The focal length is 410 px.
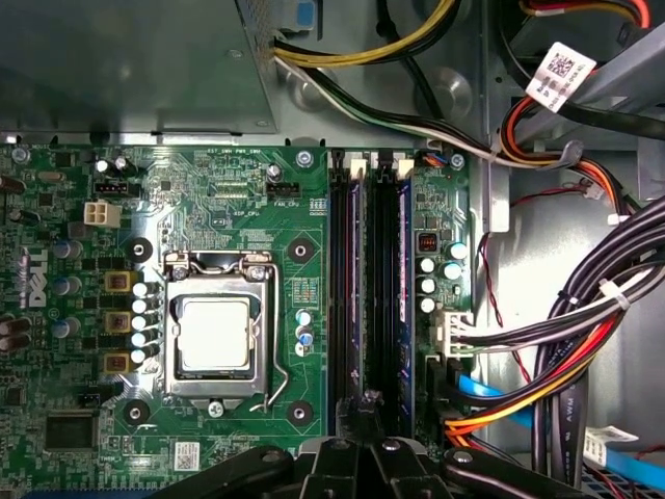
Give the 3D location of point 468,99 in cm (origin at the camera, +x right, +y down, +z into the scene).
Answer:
(6.9, -7.9, 20.7)

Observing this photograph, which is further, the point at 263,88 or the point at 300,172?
the point at 300,172

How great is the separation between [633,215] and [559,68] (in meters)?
0.06

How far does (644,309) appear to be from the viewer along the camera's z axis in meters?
0.21

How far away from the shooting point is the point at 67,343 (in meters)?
0.19

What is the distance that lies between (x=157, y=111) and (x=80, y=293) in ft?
0.30

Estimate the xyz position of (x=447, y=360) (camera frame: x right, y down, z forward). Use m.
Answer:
(0.051, 0.046, 0.180)

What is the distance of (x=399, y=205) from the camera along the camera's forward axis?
0.590ft

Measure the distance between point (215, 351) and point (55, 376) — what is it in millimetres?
76

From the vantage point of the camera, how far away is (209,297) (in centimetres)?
18.6

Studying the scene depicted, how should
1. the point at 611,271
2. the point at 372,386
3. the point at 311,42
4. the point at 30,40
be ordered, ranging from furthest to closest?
the point at 311,42
the point at 372,386
the point at 611,271
the point at 30,40

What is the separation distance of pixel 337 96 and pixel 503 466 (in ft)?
0.51

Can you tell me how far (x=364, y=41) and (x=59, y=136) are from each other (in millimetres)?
159

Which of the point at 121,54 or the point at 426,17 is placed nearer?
the point at 121,54

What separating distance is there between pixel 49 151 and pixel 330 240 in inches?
5.47

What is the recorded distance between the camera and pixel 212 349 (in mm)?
184

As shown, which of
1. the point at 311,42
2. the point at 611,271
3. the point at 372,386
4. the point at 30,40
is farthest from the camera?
the point at 311,42

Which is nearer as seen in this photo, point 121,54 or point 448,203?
point 121,54

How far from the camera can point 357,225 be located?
0.19 meters

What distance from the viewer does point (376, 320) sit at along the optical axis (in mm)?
188

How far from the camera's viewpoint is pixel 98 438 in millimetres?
186

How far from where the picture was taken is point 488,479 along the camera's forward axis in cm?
9.5

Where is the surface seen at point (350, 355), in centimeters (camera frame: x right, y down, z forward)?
(0.9, 4.5, 18.7)
